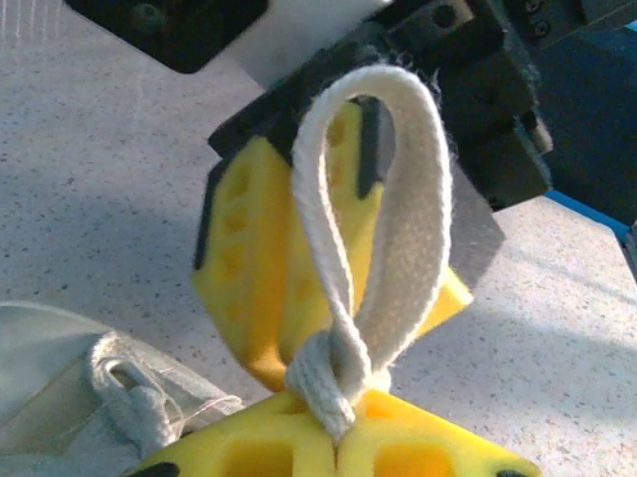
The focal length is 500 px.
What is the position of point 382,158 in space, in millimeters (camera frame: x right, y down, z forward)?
(13, -16, 99)

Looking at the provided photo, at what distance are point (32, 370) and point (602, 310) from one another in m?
0.411

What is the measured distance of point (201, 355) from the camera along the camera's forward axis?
0.753ft

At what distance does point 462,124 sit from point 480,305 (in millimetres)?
234

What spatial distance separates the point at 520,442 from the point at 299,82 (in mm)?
215

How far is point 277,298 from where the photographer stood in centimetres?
11.2

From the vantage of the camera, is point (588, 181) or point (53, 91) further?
point (588, 181)

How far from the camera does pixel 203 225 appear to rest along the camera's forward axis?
136 mm

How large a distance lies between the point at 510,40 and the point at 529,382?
23.0cm

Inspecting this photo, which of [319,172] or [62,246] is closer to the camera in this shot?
[319,172]

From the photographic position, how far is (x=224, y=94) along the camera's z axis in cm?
50.2

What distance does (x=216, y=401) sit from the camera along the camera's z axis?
0.149 m

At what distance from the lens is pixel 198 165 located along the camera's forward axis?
0.370 m

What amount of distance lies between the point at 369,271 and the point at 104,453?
91 mm

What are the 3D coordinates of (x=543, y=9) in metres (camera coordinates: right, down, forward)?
(0.081, -0.082, 0.175)

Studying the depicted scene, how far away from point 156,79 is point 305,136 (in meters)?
0.449

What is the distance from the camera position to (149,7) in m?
0.121

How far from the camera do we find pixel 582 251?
49.5 centimetres

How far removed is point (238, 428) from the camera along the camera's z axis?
0.074 metres

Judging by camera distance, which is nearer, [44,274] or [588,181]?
[44,274]

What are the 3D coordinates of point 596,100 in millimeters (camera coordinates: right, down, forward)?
(343, -170, 603)

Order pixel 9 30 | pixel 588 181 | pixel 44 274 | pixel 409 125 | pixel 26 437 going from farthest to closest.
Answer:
pixel 588 181 → pixel 9 30 → pixel 44 274 → pixel 26 437 → pixel 409 125

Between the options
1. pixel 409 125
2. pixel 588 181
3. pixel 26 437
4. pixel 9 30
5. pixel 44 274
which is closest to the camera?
pixel 409 125
